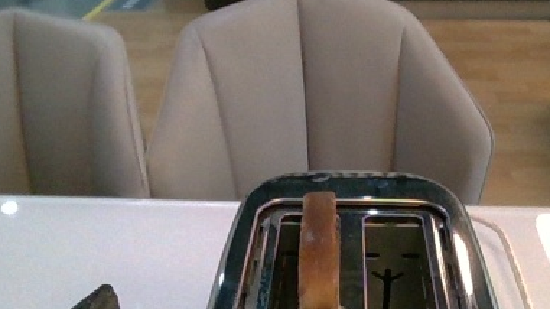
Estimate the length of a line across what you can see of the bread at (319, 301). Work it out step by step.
Actual size ≈ 2.0 cm
Edge pixels: (297, 301), (339, 301)
Size in pixels = 339 - 297 = 42 px
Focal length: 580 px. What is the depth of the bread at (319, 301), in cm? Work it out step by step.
Distance from the camera = focal length * actual size / size in pixels = 580 * 2.0 / 42 = 27.6 cm
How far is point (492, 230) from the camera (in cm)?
66.3
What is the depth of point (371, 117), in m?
0.897
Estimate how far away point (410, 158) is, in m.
0.898
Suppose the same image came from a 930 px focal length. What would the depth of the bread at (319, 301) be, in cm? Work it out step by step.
Distance from the camera = focal length * actual size / size in pixels = 930 * 2.0 / 42 = 44.3 cm
